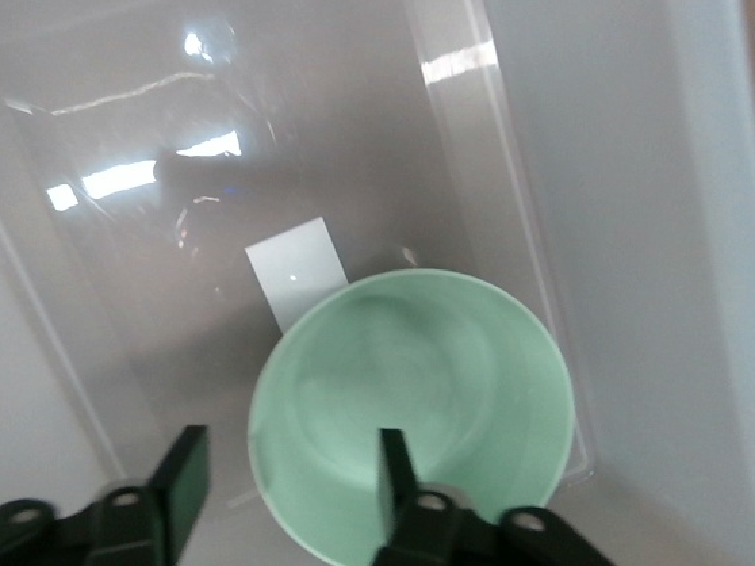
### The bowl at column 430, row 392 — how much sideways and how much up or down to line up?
Right: 58 millimetres / up: 2 millimetres

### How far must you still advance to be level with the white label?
About 66 millimetres

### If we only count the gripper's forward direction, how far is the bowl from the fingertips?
About 78 millimetres

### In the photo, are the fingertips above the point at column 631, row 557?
Yes

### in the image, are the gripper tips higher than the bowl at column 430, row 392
No

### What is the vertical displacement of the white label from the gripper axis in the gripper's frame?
Up: 58 millimetres

